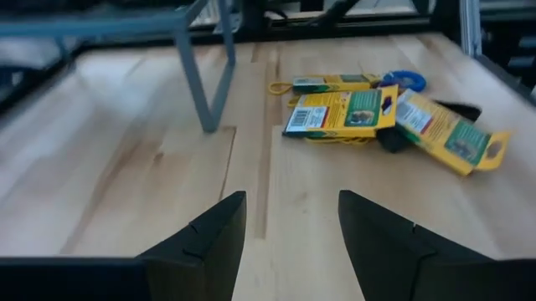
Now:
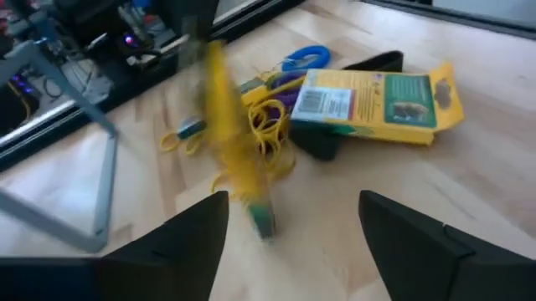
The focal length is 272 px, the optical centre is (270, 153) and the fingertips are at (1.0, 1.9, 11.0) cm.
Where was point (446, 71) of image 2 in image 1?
[505, 137]
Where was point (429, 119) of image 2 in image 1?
[474, 159]
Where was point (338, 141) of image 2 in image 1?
[405, 144]
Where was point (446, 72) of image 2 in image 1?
[505, 137]
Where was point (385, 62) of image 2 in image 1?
[466, 111]
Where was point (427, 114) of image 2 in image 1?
[475, 157]
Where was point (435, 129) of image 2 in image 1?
[474, 167]
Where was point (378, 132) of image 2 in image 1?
[436, 151]
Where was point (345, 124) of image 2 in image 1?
[416, 134]
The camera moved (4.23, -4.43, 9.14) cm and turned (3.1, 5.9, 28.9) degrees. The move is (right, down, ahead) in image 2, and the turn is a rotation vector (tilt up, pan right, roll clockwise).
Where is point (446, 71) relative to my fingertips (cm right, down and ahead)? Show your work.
Same point in image 1: (505, 137)
Lens distortion: small, but the point shifts too little to triangulate reliably
Estimated depth ≈ 19.5 cm
Right of the camera ≈ 12.8 cm
Down from the camera ≈ -5.9 cm
Offset = (right, down, depth) − fingertips = (12.8, -5.9, 19.5) − (1.0, 1.9, 11.0) = (11.8, -7.8, 8.5) cm
Between the fingers? no
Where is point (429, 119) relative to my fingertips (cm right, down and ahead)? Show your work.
Same point in image 1: (474, 159)
Lens distortion: small
With the camera's turn undone = (474, 159) rotated by (-3.1, -5.9, -28.9) degrees = (416, 87)
Disparity in y = 87 − 119 = -32 px
Pixels from centre = 87 − 153 = -66 px
Depth = (focal length × move down − pixels from centre × move ahead) ÷ disparity = (272 × (-4.43) − (-66) × 9.14) ÷ (-32) = (-1204.96 − (-603.24)) ÷ (-32) = -601.72 ÷ (-32) = 18.8 cm
Right of the camera = (x − centre x) × depth ÷ focal length = (429 − 270) × 18.8 ÷ 272 = 11.0 cm
Down from the camera = (y − centre y) × depth ÷ focal length = (119 − 153) × 18.8 ÷ 272 = -2.4 cm
Offset = (right, down, depth) − fingertips = (11.0, -2.4, 18.8) − (1.0, 1.9, 11.0) = (10.0, -4.3, 7.8) cm
Between the fingers? no
